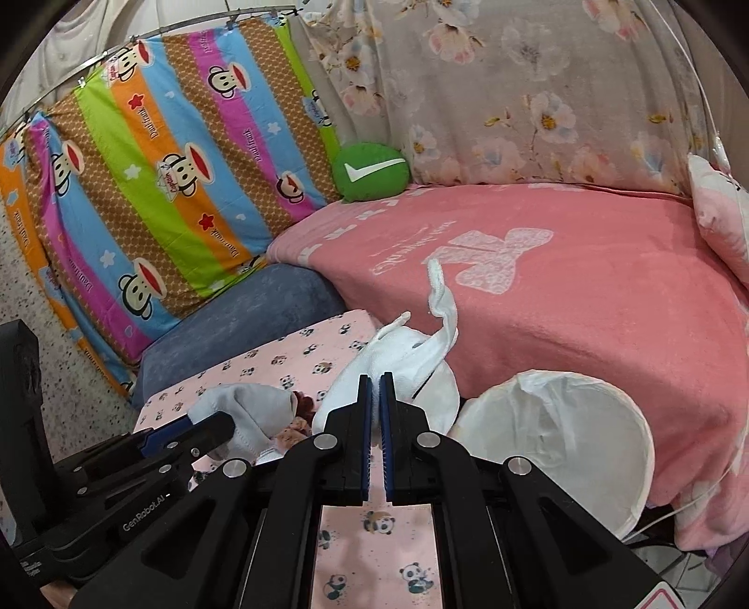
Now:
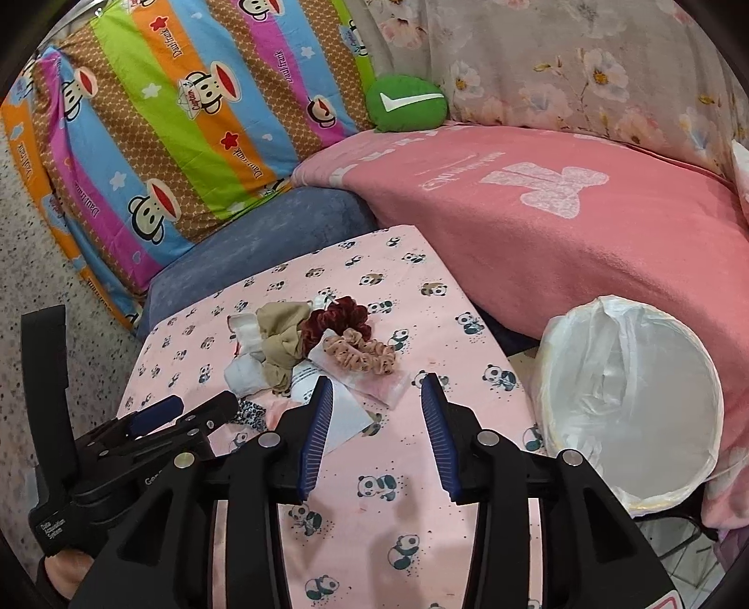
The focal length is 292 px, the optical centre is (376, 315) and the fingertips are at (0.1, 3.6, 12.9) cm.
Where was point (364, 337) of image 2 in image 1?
[309, 423]
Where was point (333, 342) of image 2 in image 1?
[281, 430]
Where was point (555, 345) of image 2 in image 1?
[464, 426]
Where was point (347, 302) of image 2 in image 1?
[296, 395]
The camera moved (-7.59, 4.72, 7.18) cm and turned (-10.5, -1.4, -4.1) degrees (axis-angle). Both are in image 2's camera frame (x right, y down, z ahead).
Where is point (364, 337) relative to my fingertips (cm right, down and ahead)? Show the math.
Same point in image 1: (309, 423)
Lens distortion: too large to triangulate
Estimated depth: about 33.6 cm
Right of the camera = (x - centre x) * depth / focal length = (364 - 376) * 33.6 / 292 = -1.4 cm
Down from the camera = (y - centre y) * depth / focal length = (337 - 315) * 33.6 / 292 = 2.5 cm
Offset = (right, down, depth) - fingertips = (-1.4, 2.5, 33.6) - (0.1, 3.6, 12.9) = (-1.5, -1.1, 20.7) cm
Between the fingers? no
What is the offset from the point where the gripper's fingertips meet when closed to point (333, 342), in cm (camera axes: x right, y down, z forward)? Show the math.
Same point in image 1: (281, 430)
Lens distortion: too large to triangulate
Estimated depth: about 28.1 cm
Right of the camera = (x - centre x) * depth / focal length = (333 - 376) * 28.1 / 292 = -4.1 cm
Down from the camera = (y - centre y) * depth / focal length = (342 - 315) * 28.1 / 292 = 2.6 cm
Offset = (right, down, depth) - fingertips = (-4.1, 2.6, 28.1) - (0.1, 3.6, 12.9) = (-4.2, -1.0, 15.2) cm
Between the fingers? no
